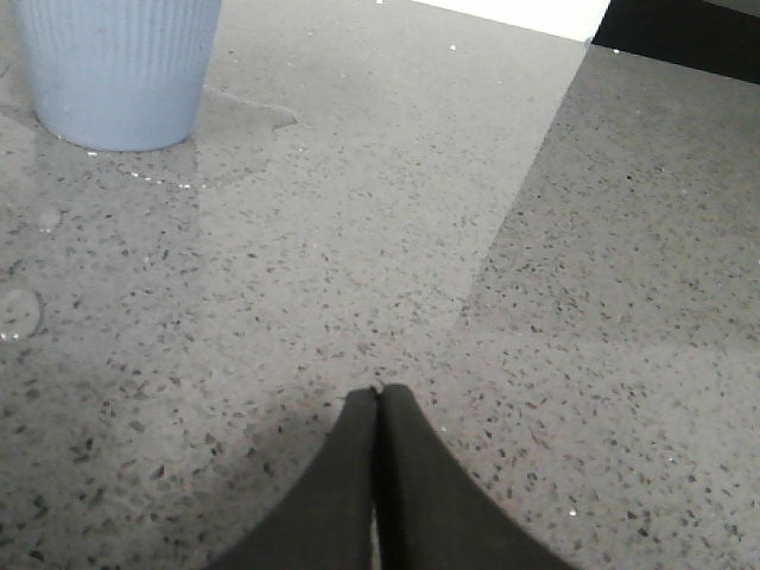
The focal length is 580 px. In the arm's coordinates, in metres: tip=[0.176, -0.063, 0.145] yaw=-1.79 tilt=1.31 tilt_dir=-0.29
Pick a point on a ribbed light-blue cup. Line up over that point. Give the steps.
Ribbed light-blue cup: pixel (116, 65)
Spot straight below the gripper: (363, 503)
Offset right in the picture ~ -0.090 m
Offset up in the picture ~ 0.119 m
Picture right, in the arm's axes = (cos(yaw), sin(yaw)) = (cos(-1.79), sin(-1.79)) = (-0.217, -0.976)
Picture up, in the arm's axes = (-sin(yaw), cos(yaw)) = (0.976, -0.217)
Move = offset right * picture right + offset up * picture up = -0.090 * (-0.217, -0.976) + 0.119 * (0.976, -0.217) = (0.136, 0.062) m
New position = tip + move = (0.176, -0.063) + (0.136, 0.062) = (0.312, -0.001) m
Length of the move = sqrt(0.136**2 + 0.062**2) = 0.149 m
Lined up before the move (within 0.02 m)? 0.149 >= 0.02, so no
